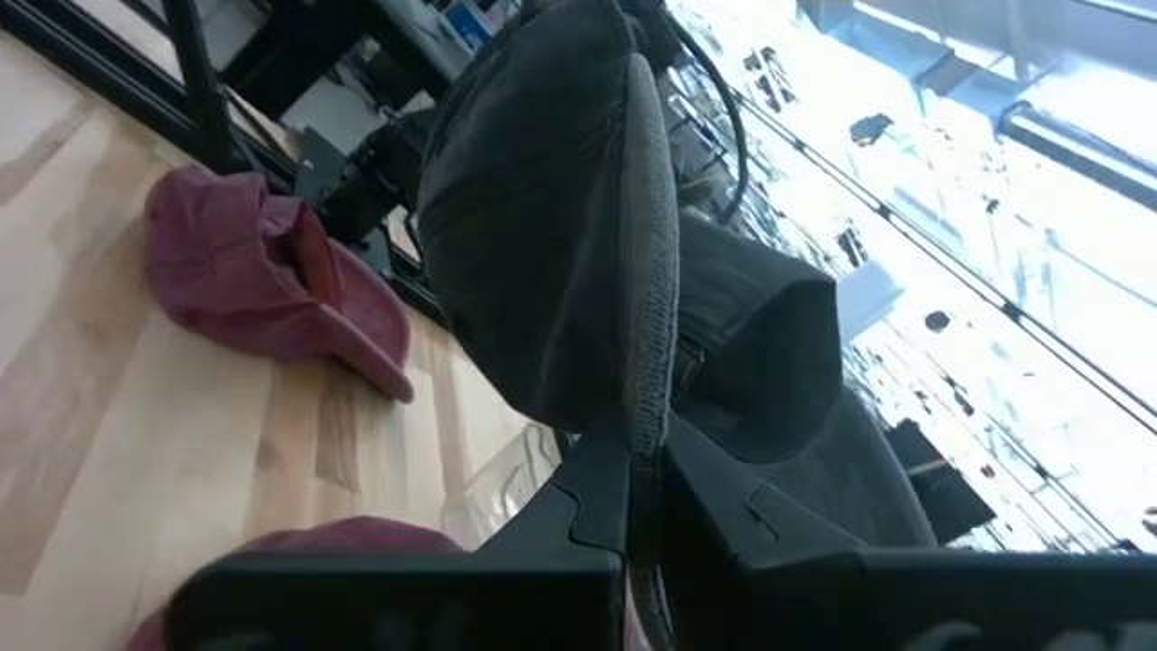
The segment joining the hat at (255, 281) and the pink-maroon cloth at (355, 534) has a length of 7.0 in.
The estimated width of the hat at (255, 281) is 9.1 in.
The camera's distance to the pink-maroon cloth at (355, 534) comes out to 13.3 in.
